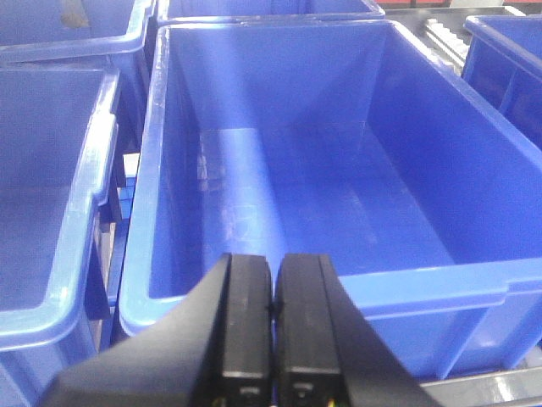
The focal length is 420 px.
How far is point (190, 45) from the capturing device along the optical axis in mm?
604

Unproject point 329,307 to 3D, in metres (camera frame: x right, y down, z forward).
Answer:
(0.015, 0.027, 0.094)

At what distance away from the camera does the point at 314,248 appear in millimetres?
500

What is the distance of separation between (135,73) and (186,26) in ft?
0.41

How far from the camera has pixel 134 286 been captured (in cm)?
25.2

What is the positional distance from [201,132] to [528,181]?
0.47 metres

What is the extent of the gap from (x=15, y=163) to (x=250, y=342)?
0.55 m

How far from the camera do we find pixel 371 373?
7.1cm

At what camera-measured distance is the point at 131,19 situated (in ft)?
1.79

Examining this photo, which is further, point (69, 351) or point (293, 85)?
point (293, 85)

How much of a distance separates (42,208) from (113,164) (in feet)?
0.76

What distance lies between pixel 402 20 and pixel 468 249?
742 mm

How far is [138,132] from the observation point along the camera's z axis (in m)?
0.56

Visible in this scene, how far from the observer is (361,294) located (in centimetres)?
25.3

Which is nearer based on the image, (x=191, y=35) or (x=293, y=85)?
(x=191, y=35)

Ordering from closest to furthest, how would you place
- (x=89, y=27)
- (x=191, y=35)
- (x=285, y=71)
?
(x=191, y=35) < (x=285, y=71) < (x=89, y=27)

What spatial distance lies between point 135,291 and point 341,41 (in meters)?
0.51

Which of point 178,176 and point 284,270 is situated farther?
point 178,176

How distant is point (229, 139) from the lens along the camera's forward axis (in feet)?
2.21

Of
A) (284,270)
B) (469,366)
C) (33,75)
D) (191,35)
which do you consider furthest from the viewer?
(191,35)

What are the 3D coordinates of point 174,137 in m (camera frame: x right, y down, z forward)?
(-0.099, -0.053, 0.471)

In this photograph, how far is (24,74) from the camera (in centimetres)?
47.6

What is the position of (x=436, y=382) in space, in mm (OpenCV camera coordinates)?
(150, 170, 362)
